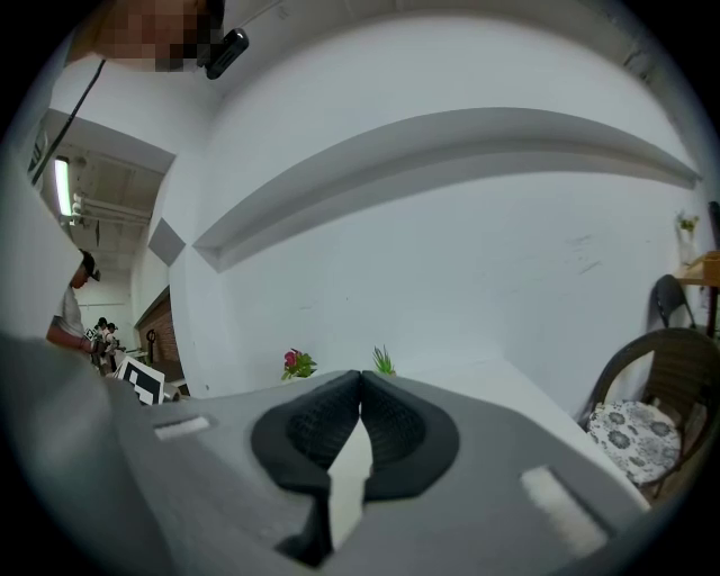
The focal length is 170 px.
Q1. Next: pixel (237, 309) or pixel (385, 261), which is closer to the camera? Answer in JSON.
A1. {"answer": "pixel (385, 261)"}

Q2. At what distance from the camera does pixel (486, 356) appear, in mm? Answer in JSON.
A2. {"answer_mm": 438}

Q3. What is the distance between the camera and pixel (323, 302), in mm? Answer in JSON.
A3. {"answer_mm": 599}

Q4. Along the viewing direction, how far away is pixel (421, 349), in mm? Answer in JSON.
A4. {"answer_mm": 499}

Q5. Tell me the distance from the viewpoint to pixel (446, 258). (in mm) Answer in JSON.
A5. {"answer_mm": 479}

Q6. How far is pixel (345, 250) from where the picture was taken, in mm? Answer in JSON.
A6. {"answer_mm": 574}

